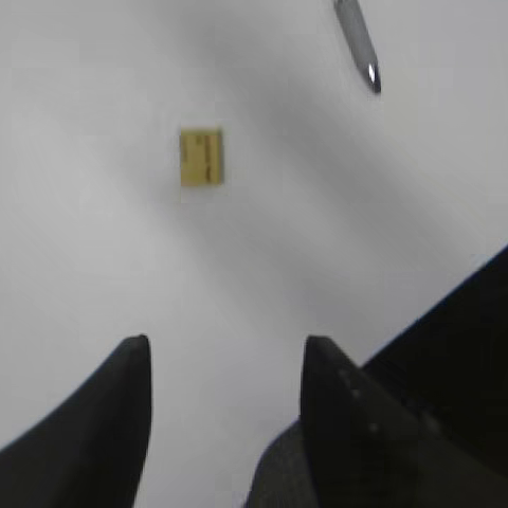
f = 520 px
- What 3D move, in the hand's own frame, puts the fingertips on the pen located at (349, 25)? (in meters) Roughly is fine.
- It's 0.07 m to the right, 0.08 m up and 0.19 m forward in the gripper's frame.
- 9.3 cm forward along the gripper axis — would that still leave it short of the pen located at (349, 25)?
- Yes.
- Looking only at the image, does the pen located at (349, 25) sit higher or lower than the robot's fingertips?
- In the image, the pen located at (349, 25) appears higher than the robot's fingertips.
